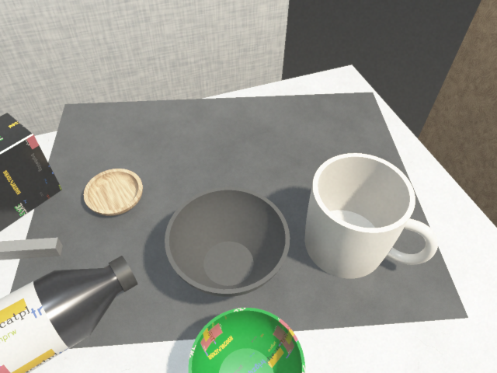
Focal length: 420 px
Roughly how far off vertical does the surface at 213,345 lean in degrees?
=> 39°
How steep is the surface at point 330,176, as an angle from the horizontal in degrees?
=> 89°
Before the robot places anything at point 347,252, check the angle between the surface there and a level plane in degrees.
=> 88°
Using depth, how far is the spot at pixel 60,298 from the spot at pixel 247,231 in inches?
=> 7.2 inches
